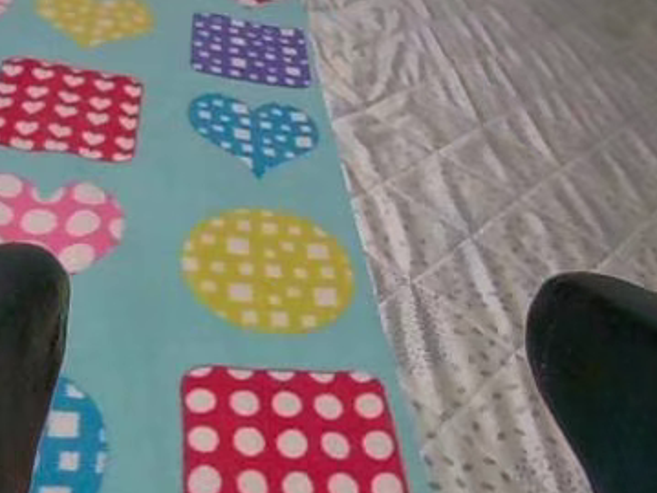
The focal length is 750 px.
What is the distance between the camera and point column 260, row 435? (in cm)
46.0 cm
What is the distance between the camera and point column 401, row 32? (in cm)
98.6 cm
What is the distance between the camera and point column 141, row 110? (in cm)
69.0 cm
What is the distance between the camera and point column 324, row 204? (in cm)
65.9 cm
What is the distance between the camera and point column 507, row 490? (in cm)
48.7 cm
